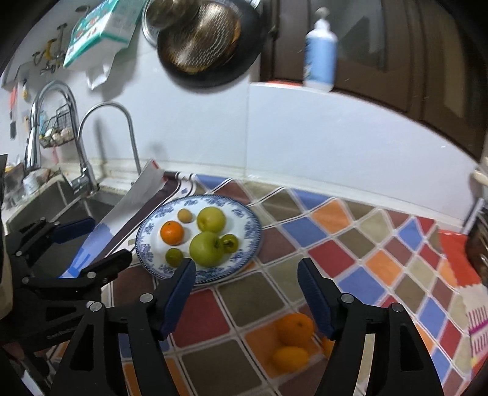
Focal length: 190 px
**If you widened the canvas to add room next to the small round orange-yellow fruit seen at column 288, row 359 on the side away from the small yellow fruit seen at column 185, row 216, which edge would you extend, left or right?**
right

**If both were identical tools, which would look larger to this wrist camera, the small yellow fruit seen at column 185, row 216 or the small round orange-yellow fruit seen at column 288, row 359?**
the small round orange-yellow fruit

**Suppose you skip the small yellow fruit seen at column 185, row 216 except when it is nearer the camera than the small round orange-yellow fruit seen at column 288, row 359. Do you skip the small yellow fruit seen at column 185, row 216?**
yes

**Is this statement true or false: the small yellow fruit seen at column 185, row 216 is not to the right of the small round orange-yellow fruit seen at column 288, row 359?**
true

